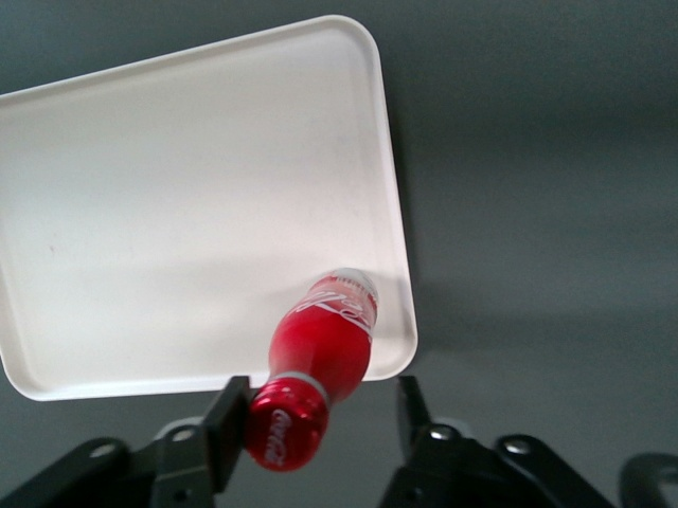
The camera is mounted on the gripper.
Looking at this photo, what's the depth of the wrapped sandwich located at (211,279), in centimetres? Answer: No wrapped sandwich visible.
Depth-wise, pixel (9,273) or the coke bottle: which comes first? Answer: The coke bottle.
Any tray in view? Answer: Yes.
How far is pixel (564,68) to pixel (403,205), in centimetres? Answer: 14.0 cm.
